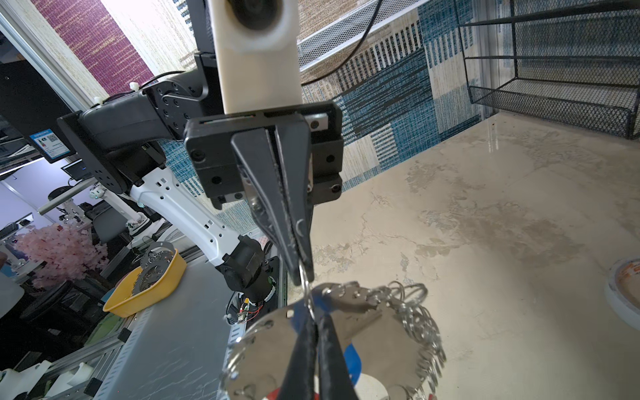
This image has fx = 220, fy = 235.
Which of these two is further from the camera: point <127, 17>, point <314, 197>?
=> point <127, 17>
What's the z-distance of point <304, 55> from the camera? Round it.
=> roughly 55 centimeters
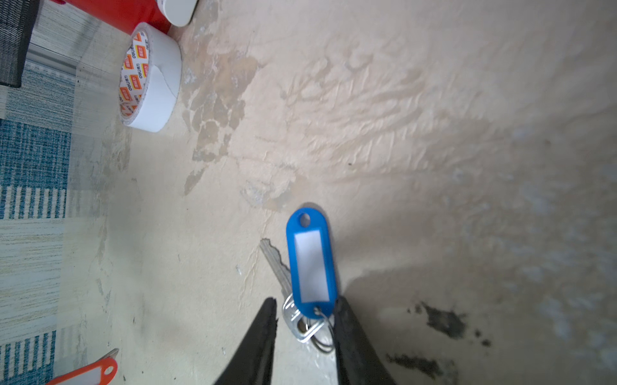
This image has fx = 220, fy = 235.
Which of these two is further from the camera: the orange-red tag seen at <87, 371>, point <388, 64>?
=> the orange-red tag seen at <87, 371>
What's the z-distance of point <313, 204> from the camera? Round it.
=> roughly 11 centimeters
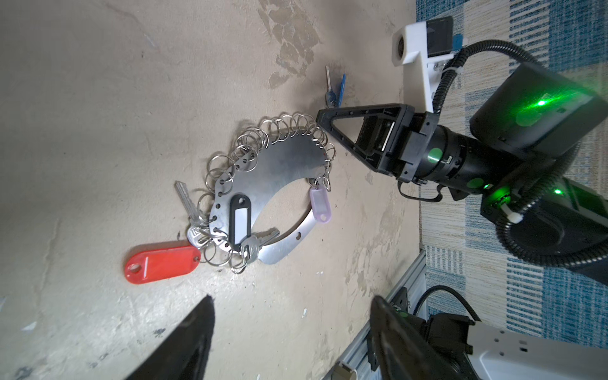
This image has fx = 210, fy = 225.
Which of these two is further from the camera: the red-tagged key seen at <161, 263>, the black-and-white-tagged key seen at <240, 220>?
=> the black-and-white-tagged key
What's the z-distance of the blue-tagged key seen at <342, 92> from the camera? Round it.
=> roughly 31 centimeters
